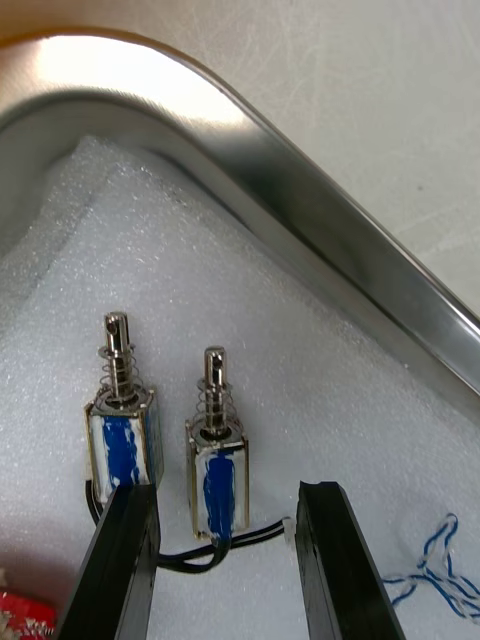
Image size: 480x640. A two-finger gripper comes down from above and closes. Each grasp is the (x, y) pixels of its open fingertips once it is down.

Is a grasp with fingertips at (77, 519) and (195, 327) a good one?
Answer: Yes

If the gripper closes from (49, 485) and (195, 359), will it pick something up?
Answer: Yes

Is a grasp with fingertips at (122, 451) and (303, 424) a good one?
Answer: No

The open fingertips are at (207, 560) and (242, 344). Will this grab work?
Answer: Yes

